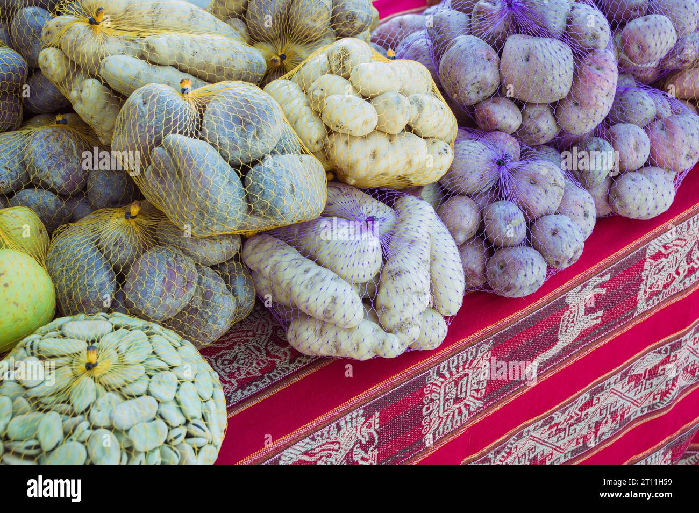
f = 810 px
width across the bag of potatoes near (x=360, y=276)	9.3 in
gripper opening for the purple potato near (x=205, y=310)	2.1 in
the purple potato near (x=205, y=310) distance from lens	35.1 in
the white potato near (x=349, y=114) width (real)	1.7 in
estimated width of the yellow potato near (x=205, y=56)	2.0 in
length of the white potato near (x=349, y=114)	2.5 in
the yellow mesh bag near (x=219, y=158) length estimate	9.1 in
